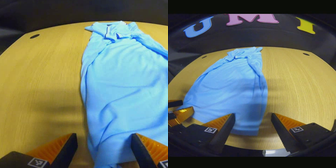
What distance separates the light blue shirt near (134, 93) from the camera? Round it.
The depth is 7 in.
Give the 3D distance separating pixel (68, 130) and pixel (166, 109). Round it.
My estimate is 6 in.
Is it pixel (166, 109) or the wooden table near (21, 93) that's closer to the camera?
Pixel (166, 109), by the look of it.
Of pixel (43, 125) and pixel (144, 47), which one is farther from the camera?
Pixel (144, 47).
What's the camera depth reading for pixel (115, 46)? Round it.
Maybe 12 in.
